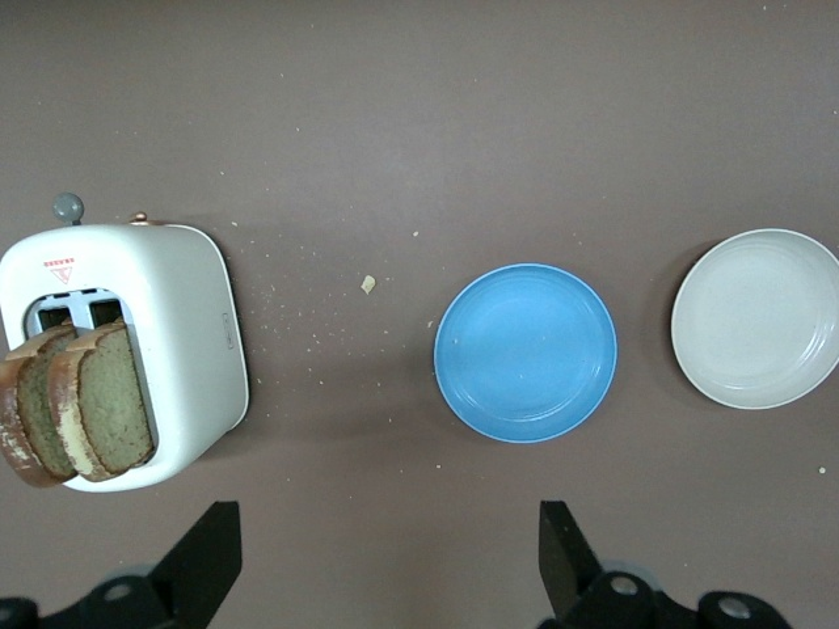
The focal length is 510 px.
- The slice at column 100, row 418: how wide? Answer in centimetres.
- 6.8 centimetres.
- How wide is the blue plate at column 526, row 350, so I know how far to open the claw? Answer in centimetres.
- 19.8 centimetres.
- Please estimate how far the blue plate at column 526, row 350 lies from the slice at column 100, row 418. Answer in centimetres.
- 40.4 centimetres.
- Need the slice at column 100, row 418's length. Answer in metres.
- 0.105 metres.
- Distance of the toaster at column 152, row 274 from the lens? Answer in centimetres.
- 40.6 centimetres.
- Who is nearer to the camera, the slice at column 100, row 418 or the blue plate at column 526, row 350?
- The slice.
